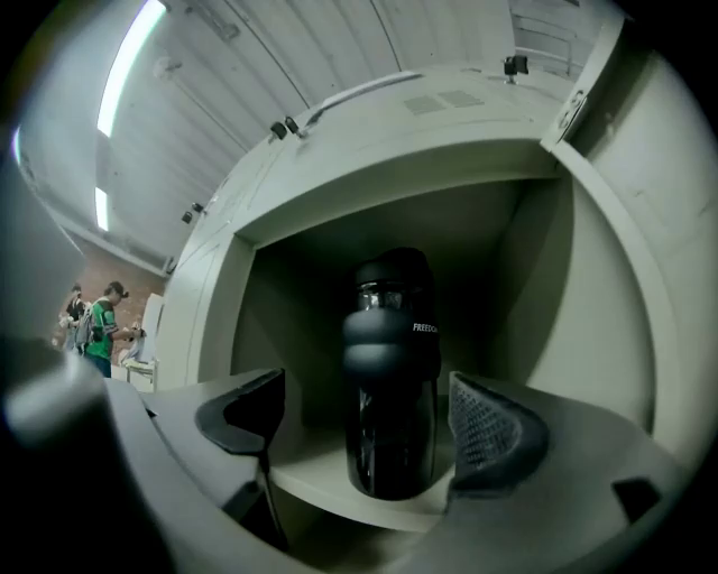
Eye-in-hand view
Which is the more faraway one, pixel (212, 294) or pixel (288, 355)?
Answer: Pixel (288, 355)
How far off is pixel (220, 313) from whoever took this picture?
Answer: Roughly 118 mm
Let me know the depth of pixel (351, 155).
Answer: Roughly 110 mm
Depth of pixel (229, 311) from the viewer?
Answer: Roughly 124 mm
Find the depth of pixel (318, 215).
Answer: Roughly 124 mm
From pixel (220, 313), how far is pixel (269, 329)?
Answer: Roughly 52 mm
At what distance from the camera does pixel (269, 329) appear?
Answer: Roughly 159 mm
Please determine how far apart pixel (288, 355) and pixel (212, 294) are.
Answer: Roughly 101 mm
